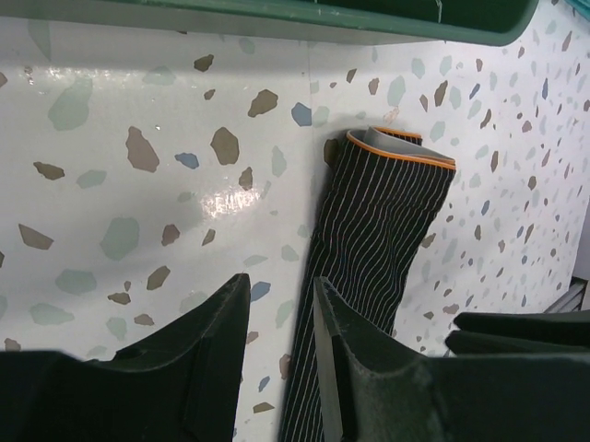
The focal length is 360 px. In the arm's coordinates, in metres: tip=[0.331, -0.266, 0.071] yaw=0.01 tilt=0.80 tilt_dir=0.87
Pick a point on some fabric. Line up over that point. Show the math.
Fabric: pixel (383, 200)
Where the gripper would land: (223, 244)
Gap right in the image ≈ 0.097 m
Gap up in the image ≈ 0.017 m
Image right, in the arm's axes = (cos(yaw), sin(yaw)) = (cos(0.01), sin(0.01)) = (1.000, 0.010)
Image up, in the arm's axes = (-sin(yaw), cos(yaw)) = (-0.010, 1.000)
Move = gap right * image right + gap up * image up = 0.097 * (1.000, 0.010) + 0.017 * (-0.010, 1.000) = (0.097, 0.018) m
New position = tip + move = (0.331, -0.266) + (0.097, 0.018) = (0.428, -0.248) m
Length of the move = sqrt(0.097^2 + 0.018^2) = 0.099 m
Lined up before moving (within 0.02 m)? 0.099 >= 0.02, so no
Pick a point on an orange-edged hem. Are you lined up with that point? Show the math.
Orange-edged hem: pixel (422, 158)
Where the gripper would land: (223, 244)
Gap right in the image ≈ 0.115 m
Gap up in the image ≈ 0.044 m
Image right, in the arm's axes = (cos(yaw), sin(yaw)) = (cos(0.01), sin(0.01)) = (1.000, 0.010)
Image up, in the arm's axes = (-sin(yaw), cos(yaw)) = (-0.010, 1.000)
Move = gap right * image right + gap up * image up = 0.115 * (1.000, 0.010) + 0.044 * (-0.010, 1.000) = (0.115, 0.045) m
New position = tip + move = (0.331, -0.266) + (0.115, 0.045) = (0.446, -0.221) m
Length of the move = sqrt(0.115^2 + 0.045^2) = 0.123 m
Lined up (within 0.02 m)? 0.123 >= 0.02, so no
